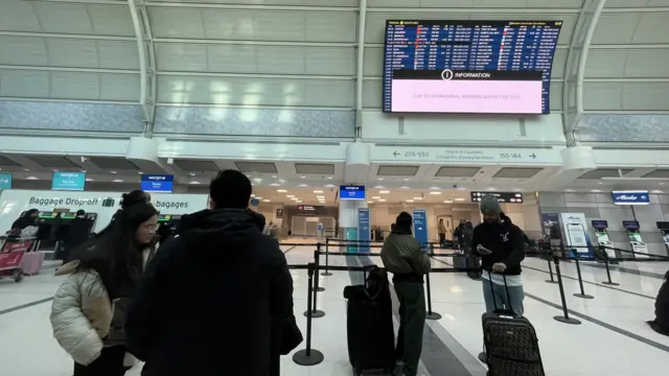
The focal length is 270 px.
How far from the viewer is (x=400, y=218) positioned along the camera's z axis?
234cm

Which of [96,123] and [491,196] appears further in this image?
[96,123]

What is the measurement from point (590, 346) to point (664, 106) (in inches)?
458

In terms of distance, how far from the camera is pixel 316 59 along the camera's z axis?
966cm

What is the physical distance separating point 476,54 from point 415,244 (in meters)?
9.19

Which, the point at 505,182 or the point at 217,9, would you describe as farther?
the point at 505,182

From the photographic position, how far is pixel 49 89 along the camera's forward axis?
9.39 metres

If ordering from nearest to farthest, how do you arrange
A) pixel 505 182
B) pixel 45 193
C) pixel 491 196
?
pixel 491 196, pixel 45 193, pixel 505 182

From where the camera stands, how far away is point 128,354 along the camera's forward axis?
134 cm

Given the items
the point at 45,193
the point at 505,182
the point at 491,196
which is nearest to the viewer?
the point at 491,196

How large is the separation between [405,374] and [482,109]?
9172 mm

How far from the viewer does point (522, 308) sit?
8.46 ft

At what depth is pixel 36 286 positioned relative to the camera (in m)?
4.96

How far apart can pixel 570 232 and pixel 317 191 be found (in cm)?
1157

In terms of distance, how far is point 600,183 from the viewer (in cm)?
1112

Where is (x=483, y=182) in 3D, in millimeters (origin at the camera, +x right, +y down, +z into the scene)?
(6318, -244, 11398)

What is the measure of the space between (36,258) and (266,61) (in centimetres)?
823

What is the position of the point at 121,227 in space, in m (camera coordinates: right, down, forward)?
(-1.05, 0.19, 1.32)

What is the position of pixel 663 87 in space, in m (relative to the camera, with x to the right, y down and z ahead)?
(11.24, -3.45, 9.19)

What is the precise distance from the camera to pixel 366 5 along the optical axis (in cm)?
862

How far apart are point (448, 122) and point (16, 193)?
14086mm

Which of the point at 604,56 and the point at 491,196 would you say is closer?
the point at 491,196

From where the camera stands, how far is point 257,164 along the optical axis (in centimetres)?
986
